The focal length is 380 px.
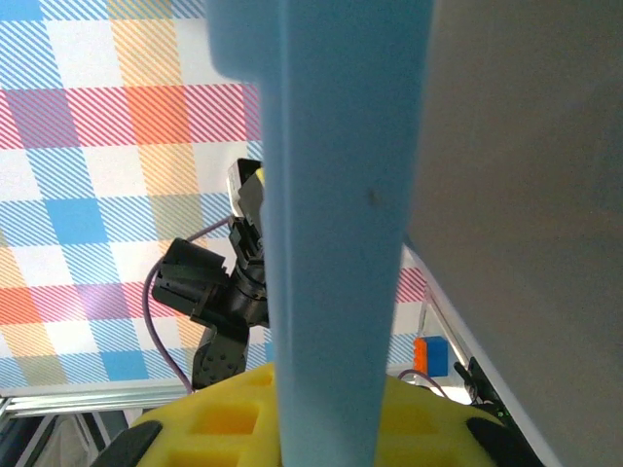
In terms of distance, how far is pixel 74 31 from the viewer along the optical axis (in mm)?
526

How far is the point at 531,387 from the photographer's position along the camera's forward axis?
189 mm

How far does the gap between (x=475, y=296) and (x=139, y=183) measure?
560 mm

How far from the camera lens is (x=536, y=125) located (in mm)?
326

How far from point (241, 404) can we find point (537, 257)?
287mm

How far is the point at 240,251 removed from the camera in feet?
1.13

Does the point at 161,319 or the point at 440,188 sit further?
the point at 161,319

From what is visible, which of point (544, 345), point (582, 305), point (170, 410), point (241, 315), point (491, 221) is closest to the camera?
point (170, 410)

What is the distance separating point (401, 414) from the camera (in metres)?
0.07

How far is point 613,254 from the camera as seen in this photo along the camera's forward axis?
284 mm

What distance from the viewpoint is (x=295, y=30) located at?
37 millimetres

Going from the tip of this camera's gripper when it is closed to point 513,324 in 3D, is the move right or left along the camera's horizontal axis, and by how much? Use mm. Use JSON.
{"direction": "right", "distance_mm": 123}

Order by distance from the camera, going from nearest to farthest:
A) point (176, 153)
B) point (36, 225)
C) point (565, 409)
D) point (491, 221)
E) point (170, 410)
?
1. point (170, 410)
2. point (565, 409)
3. point (491, 221)
4. point (176, 153)
5. point (36, 225)

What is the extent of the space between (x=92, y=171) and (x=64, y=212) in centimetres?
9.7

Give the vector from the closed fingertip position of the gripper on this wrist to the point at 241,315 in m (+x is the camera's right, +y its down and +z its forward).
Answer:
(-0.071, 0.052, 0.319)

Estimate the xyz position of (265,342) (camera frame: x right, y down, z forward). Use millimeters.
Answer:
(-79, 204, 721)

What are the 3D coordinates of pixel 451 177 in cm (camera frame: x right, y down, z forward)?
(12.9, -5.1, 34.2)

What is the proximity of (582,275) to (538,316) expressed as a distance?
6.2 cm

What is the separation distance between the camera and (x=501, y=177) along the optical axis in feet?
1.13

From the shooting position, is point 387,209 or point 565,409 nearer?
point 387,209

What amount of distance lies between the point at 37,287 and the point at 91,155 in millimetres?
303

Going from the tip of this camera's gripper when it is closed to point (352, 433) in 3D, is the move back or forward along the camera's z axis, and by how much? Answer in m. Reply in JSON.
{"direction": "back", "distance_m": 0.042}

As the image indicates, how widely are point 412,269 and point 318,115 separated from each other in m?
0.75

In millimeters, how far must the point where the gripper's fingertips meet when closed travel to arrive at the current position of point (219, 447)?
38

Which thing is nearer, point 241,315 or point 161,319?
point 241,315

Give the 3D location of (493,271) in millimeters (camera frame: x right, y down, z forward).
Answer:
(135, 27, 277)

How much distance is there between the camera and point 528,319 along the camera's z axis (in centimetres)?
23.0
